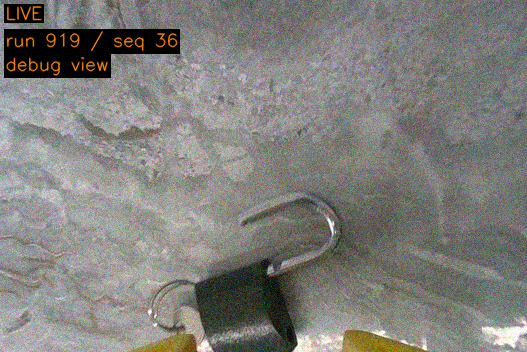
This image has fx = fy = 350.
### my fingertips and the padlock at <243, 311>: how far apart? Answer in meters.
The gap between the jaw tips and the padlock at <243, 311> is about 0.024 m.

